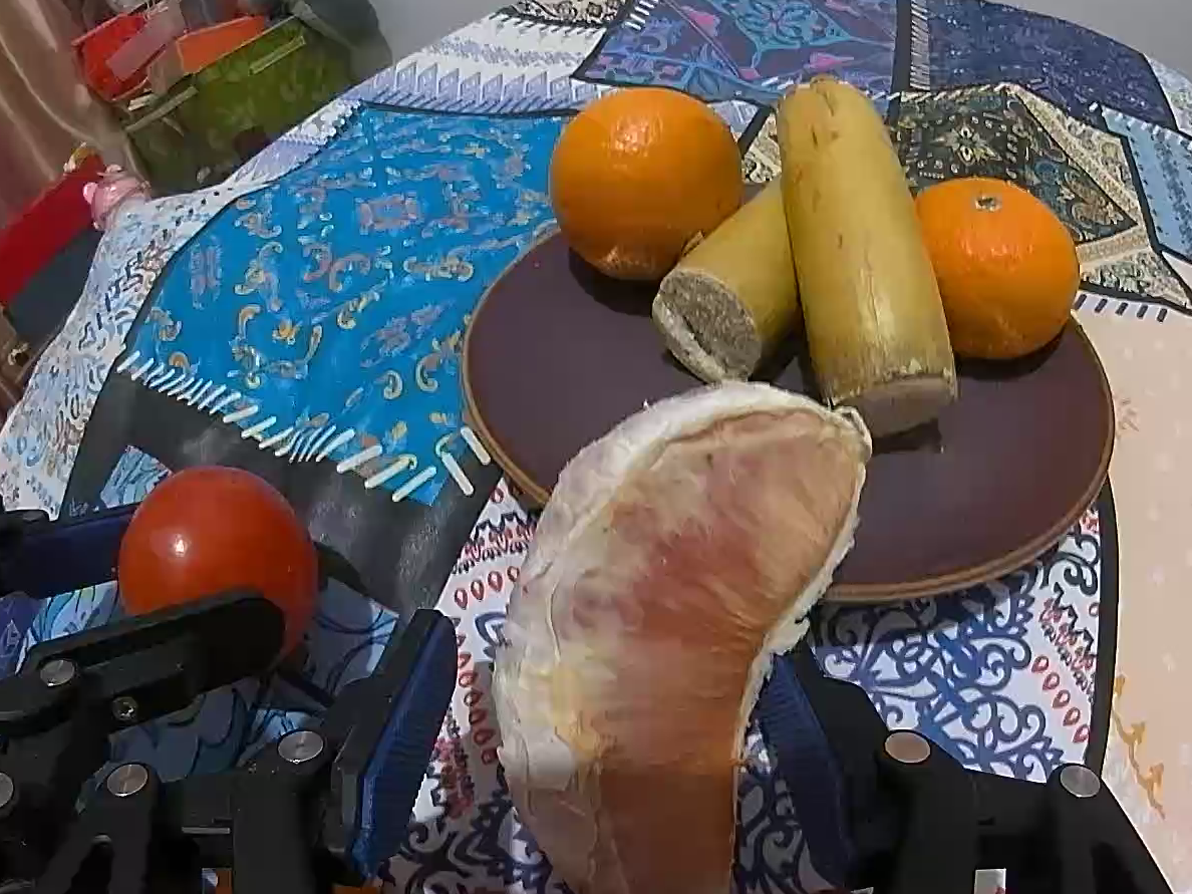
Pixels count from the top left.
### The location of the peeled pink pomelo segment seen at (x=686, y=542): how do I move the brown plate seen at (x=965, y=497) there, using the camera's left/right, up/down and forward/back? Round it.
7 cm left, then 1 cm down, then 4 cm back.

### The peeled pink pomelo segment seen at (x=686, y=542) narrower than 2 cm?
No.

